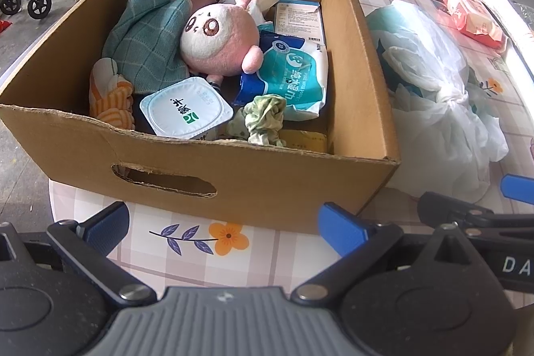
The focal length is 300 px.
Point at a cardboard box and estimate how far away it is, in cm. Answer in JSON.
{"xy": [261, 177], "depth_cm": 18.5}
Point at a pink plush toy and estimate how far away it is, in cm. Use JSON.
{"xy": [221, 41], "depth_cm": 30.3}
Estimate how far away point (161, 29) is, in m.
0.324
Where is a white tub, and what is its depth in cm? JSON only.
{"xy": [187, 111], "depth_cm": 26.8}
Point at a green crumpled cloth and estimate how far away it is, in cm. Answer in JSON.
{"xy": [261, 117], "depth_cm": 23.6}
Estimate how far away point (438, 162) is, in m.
0.222
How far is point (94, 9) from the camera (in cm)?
29.5
